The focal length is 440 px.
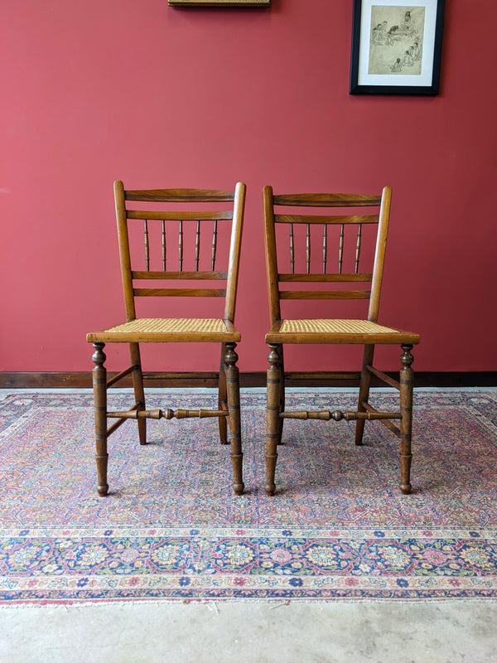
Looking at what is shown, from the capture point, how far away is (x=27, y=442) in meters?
1.87

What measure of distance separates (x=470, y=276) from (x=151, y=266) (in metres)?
1.82

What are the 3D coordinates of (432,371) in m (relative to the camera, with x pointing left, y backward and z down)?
(-1.09, -2.60, 0.24)

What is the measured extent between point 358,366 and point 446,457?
910mm

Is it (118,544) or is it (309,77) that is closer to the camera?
(118,544)

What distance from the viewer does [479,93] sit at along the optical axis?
2.38 metres

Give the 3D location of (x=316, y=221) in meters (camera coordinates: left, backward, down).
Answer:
(-0.27, -1.76, -0.44)

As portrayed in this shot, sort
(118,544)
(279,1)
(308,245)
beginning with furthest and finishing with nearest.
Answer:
(279,1) → (308,245) → (118,544)

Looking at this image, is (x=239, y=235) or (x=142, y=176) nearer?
(x=239, y=235)

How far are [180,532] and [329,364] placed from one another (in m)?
1.53

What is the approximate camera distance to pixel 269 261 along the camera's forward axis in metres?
1.70

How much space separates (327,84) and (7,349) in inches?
91.6

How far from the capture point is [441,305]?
2.55m

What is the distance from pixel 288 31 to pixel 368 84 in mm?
497

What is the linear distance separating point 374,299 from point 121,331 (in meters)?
0.99

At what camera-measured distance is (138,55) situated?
7.63 ft

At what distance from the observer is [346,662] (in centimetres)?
86

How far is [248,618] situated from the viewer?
96 cm

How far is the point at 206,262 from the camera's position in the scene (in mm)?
2471

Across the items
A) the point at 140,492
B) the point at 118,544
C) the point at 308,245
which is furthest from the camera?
the point at 308,245

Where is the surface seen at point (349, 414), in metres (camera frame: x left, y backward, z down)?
(-0.34, -1.48, 0.28)

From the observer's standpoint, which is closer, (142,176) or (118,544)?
(118,544)

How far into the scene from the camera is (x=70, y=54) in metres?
2.32
